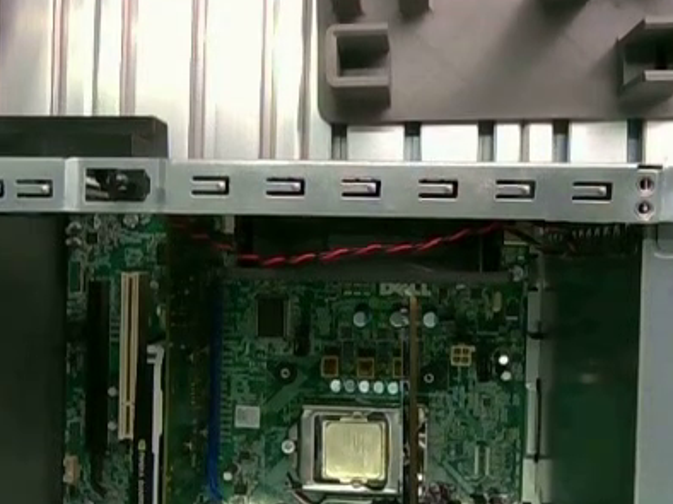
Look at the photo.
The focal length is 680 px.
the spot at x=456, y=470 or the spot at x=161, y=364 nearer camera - the spot at x=161, y=364
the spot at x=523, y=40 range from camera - 14 in
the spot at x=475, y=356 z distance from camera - 14 in
